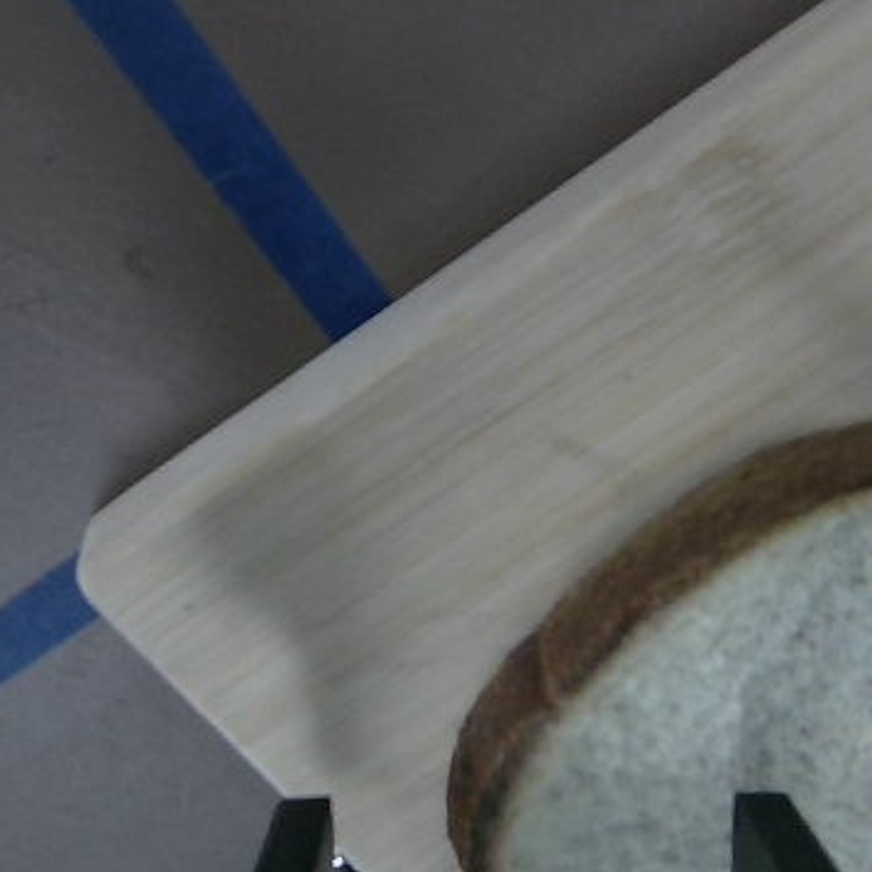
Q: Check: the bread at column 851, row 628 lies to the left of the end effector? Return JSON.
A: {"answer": false}
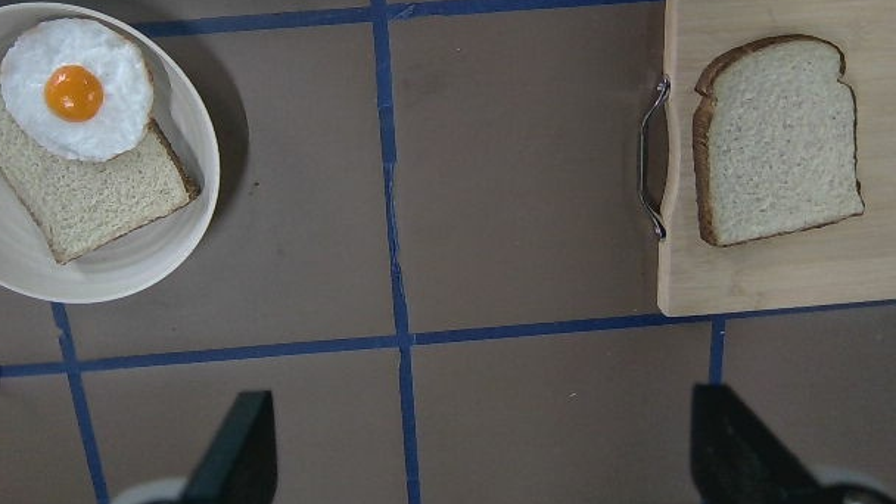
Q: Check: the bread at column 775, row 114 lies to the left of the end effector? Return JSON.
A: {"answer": false}
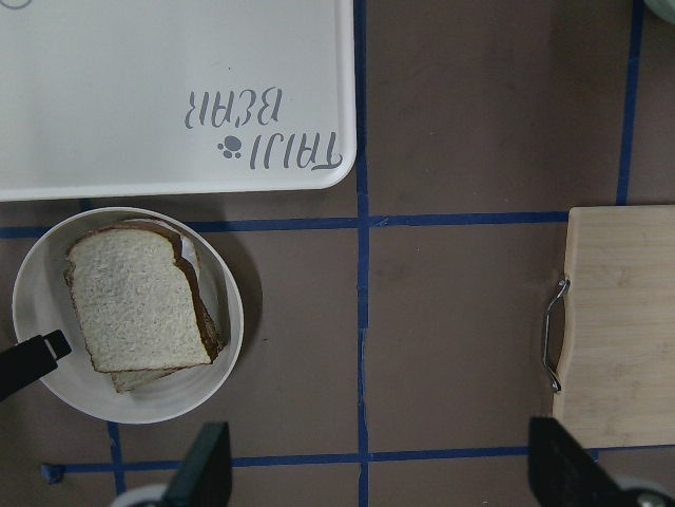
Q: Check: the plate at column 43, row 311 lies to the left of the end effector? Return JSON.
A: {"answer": true}
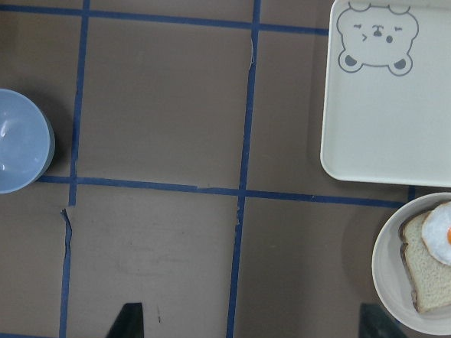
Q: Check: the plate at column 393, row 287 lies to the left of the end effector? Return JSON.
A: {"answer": false}
